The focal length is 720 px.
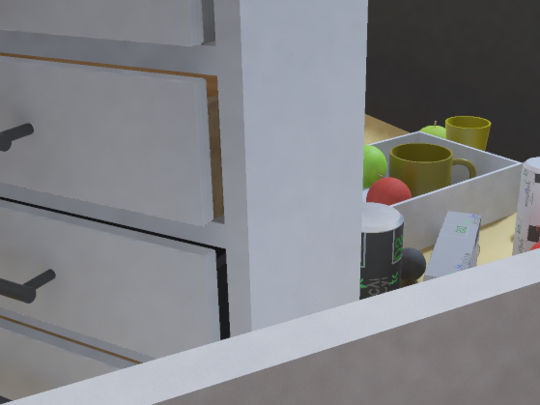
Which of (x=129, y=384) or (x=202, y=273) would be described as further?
(x=202, y=273)

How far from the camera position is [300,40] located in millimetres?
455

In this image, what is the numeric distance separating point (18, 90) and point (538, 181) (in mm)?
586

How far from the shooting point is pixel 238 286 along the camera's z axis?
1.497 ft

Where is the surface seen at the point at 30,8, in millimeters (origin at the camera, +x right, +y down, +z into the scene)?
(-148, -120, 445)

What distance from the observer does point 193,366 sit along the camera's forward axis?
215mm

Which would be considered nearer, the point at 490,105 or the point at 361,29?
the point at 361,29

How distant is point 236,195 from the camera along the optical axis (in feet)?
1.42

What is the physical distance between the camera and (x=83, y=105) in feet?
1.48

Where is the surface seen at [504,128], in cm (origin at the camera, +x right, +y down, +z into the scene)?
(50.7, -16.1, 153.9)

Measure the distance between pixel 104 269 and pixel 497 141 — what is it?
4.094 feet

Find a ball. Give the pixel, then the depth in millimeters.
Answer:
(412,264), 831 millimeters

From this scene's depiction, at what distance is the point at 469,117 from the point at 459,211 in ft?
0.88

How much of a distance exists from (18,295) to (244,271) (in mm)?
163

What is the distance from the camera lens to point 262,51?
0.41m

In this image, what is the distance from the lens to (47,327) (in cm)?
56.9

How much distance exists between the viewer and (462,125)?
117.0 centimetres

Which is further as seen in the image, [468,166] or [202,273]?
[468,166]
